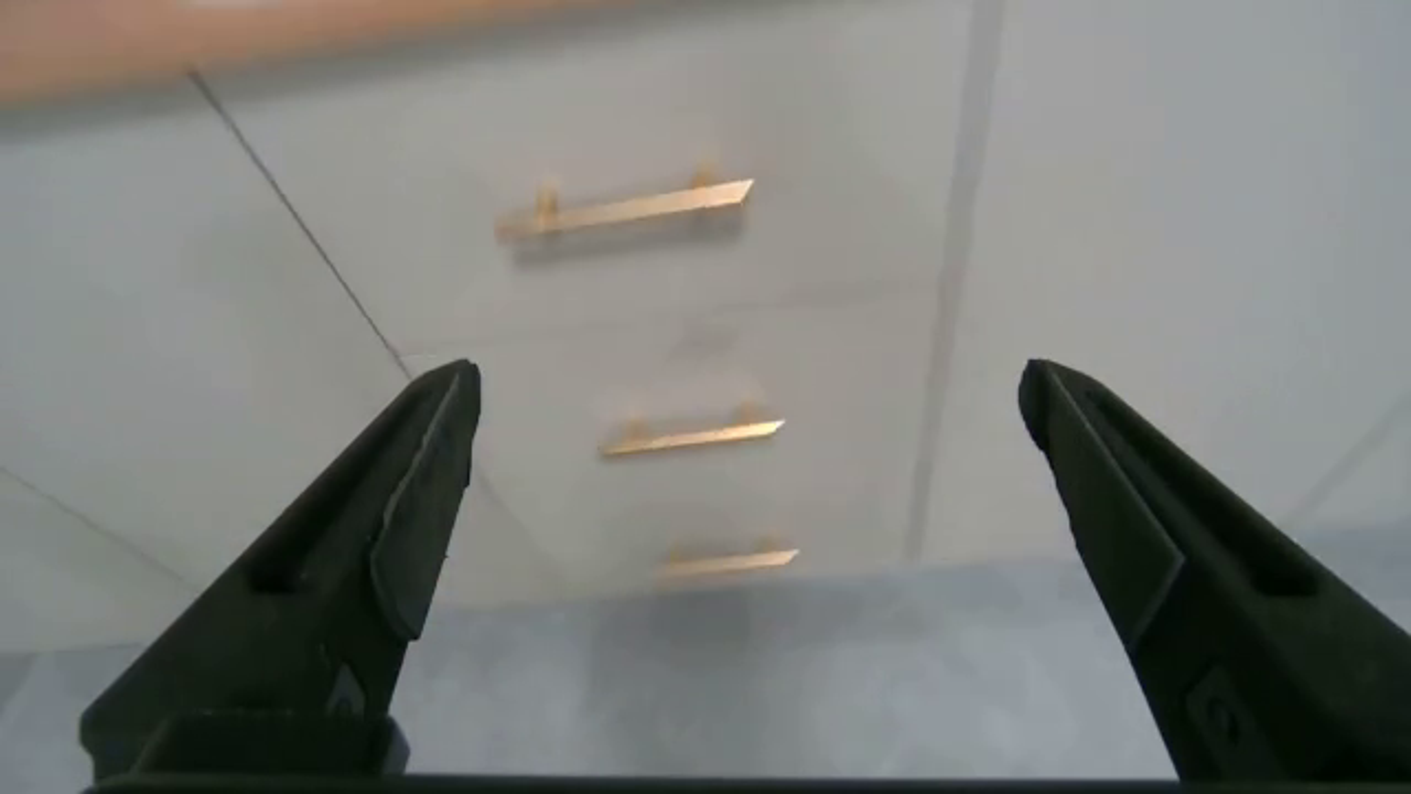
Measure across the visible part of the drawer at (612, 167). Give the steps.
True span ≈ 40.8 cm
Edge pixels: (300, 214), (956, 117)
Span in pixels = √((956 - 300)² + (214 - 117)²) = 663 px
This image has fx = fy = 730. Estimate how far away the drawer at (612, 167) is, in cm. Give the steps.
Distance = focal length · true span / span in pixels = 730 · 40.8 / 663 = 44.9 cm
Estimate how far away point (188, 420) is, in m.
0.604
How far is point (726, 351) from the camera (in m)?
0.575
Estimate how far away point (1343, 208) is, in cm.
50.4
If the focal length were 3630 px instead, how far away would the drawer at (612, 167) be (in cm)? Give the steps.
Distance = focal length · true span / span in pixels = 3630 · 40.8 / 663 = 223.4 cm
